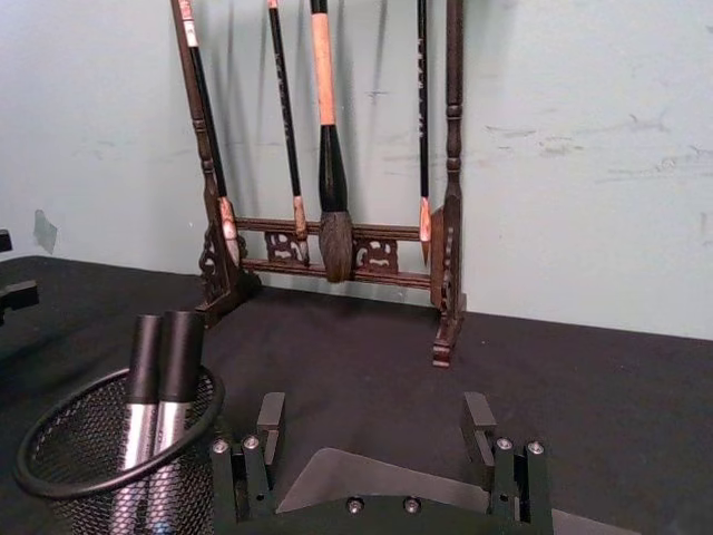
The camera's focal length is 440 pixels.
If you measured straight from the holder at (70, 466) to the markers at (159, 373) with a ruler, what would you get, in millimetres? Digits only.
59
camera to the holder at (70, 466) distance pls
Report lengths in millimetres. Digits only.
212
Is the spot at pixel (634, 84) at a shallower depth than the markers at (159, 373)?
Nope.
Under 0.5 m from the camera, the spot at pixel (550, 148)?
Yep.
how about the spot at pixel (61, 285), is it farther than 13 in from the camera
Yep.
